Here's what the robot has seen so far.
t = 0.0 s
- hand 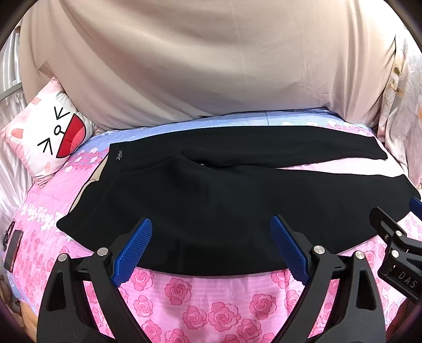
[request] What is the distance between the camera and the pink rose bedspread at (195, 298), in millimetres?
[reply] 154 millimetres.
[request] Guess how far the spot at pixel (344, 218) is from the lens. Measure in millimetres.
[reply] 197 millimetres.
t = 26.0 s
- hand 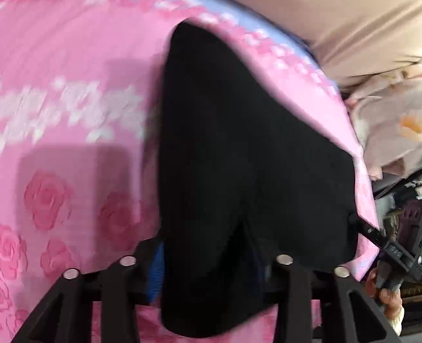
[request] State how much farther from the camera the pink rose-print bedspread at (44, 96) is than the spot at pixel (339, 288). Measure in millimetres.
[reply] 56 millimetres.
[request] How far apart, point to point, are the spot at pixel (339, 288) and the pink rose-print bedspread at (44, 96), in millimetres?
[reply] 219 millimetres.
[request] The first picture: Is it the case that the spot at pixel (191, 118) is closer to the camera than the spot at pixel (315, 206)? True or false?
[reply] False.
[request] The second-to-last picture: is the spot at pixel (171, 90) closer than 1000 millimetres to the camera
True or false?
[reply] True.
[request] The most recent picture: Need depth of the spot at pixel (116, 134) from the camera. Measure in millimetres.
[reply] 138 millimetres.
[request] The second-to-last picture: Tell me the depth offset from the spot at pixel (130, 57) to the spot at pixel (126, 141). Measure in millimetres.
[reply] 182 millimetres.
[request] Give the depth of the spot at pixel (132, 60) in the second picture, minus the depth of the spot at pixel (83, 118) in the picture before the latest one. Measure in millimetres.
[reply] -327 millimetres.
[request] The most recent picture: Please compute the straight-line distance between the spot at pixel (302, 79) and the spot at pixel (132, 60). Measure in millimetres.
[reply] 411 millimetres.
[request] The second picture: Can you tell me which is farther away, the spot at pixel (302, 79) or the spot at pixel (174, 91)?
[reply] The spot at pixel (302, 79).
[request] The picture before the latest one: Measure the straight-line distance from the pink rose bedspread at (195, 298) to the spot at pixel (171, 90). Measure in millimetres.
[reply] 478 millimetres.
